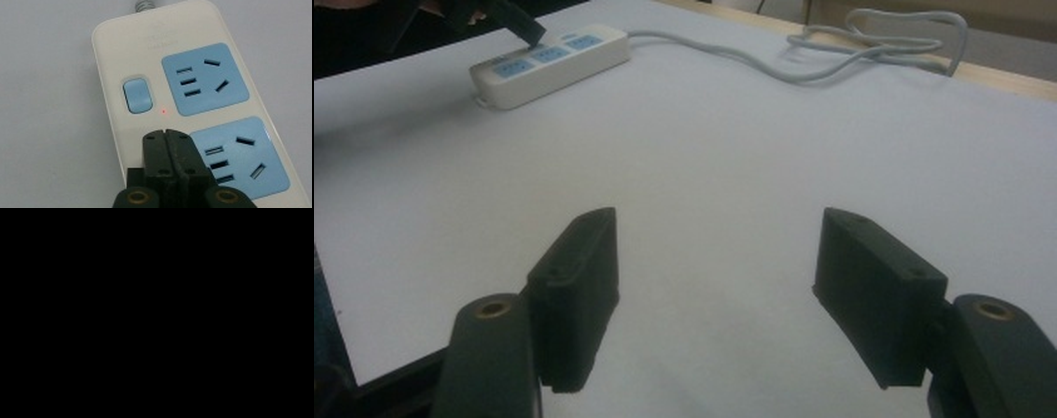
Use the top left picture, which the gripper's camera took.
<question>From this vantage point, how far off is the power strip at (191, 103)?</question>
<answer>0.124 metres</answer>
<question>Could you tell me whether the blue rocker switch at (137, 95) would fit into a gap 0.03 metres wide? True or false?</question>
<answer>True</answer>
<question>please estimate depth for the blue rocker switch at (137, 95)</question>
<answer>0.128 metres</answer>
